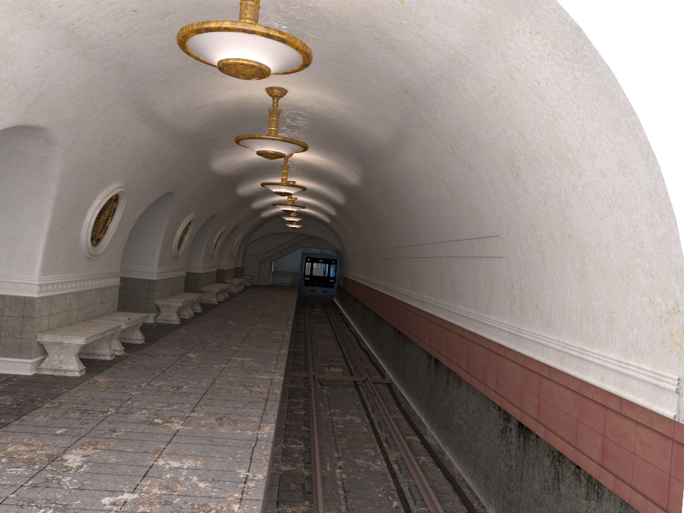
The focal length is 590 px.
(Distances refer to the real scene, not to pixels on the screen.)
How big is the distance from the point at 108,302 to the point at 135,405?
426 centimetres

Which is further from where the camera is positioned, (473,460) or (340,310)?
(340,310)

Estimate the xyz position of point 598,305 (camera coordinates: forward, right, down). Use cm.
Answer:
(452, 195, 37)

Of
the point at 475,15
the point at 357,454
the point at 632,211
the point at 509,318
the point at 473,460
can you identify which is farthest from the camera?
the point at 357,454

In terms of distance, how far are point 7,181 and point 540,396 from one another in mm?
6443

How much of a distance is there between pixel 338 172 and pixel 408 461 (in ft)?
23.9

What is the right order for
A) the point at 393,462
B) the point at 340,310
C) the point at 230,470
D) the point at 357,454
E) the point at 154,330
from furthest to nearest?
the point at 340,310 → the point at 154,330 → the point at 357,454 → the point at 393,462 → the point at 230,470

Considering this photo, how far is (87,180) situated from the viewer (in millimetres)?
7900

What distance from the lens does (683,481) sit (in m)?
3.44

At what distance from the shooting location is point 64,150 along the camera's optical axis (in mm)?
6785

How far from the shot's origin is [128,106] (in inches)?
281

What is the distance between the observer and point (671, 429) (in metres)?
3.59

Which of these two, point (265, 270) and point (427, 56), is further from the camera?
point (265, 270)

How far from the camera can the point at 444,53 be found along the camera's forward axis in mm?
4975

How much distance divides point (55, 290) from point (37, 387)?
1.60m

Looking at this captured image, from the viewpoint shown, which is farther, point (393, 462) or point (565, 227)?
point (393, 462)

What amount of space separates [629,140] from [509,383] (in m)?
3.42

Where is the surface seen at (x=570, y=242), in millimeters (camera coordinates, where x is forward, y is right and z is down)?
(4851, 1868, -112)

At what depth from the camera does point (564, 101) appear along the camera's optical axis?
406 cm

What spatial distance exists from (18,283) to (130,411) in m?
2.56

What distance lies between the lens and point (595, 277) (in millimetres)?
4523

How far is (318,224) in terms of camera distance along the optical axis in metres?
32.2

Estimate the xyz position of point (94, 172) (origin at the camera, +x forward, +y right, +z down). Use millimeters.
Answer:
(7919, -3308, -1130)
